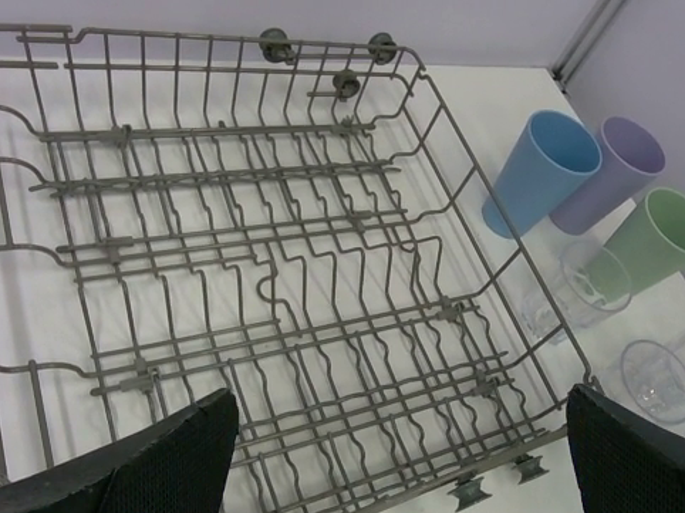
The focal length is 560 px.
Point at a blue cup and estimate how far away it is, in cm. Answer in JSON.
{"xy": [557, 176], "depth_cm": 54.8}
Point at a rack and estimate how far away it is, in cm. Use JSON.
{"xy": [193, 213], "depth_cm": 51.8}
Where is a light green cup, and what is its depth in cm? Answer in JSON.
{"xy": [653, 233], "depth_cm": 55.2}
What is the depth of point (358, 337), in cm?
51.1
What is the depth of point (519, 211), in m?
0.607
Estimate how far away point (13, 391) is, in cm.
39.6
